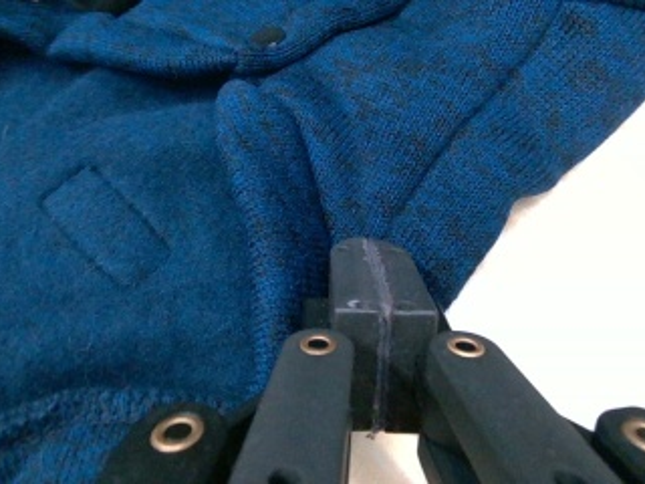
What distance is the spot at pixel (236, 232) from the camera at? About 11.3 cm from the camera.
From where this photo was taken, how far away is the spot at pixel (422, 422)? 7.5 cm, roughly.
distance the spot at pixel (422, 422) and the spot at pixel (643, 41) Roughly 13.4 cm.
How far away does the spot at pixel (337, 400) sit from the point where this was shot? Around 5.7 cm.
